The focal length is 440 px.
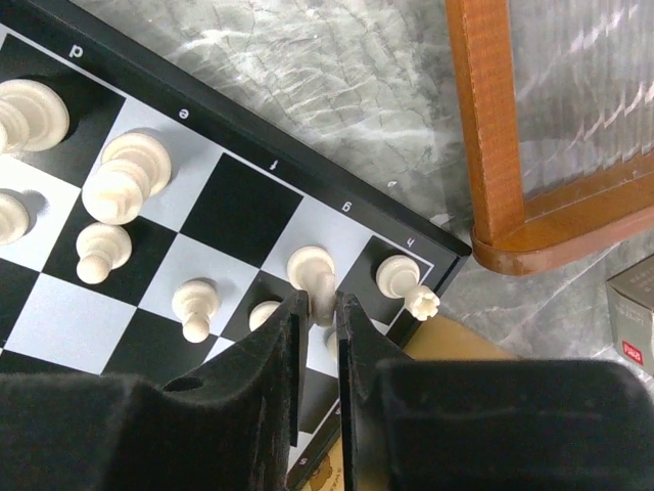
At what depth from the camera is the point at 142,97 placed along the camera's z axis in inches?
5.23

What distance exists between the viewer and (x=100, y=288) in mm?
152

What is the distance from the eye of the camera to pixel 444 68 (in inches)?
6.65

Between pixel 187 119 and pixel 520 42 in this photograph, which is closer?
pixel 187 119

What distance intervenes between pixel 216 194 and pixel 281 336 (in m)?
0.069

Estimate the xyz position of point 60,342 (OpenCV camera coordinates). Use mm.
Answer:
(-92, 33, 156)

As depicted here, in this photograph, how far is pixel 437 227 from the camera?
0.179 m

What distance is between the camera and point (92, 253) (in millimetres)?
136

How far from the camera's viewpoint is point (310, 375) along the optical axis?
0.190m

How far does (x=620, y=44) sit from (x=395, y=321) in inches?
5.99

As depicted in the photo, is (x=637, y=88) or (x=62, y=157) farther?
(x=637, y=88)

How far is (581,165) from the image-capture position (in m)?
0.201

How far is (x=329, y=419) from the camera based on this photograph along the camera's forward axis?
0.667ft

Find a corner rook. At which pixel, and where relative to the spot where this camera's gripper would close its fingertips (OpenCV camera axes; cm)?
(406,281), offset (3.2, -0.4, 2.3)

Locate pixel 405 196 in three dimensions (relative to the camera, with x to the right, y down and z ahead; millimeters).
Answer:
(33, -20, 186)

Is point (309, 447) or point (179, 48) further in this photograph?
point (309, 447)

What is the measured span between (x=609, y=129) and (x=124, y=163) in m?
0.202

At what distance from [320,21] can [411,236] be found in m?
0.085
